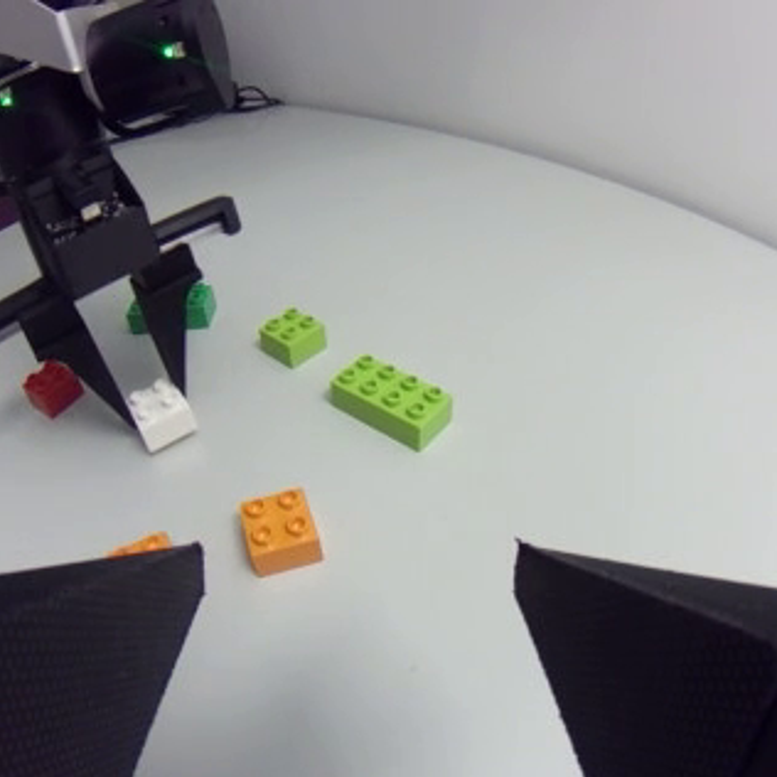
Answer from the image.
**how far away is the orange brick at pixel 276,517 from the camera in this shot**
24.9 centimeters

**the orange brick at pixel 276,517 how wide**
3.0 centimeters

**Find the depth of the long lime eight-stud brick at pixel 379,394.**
30.8 centimeters

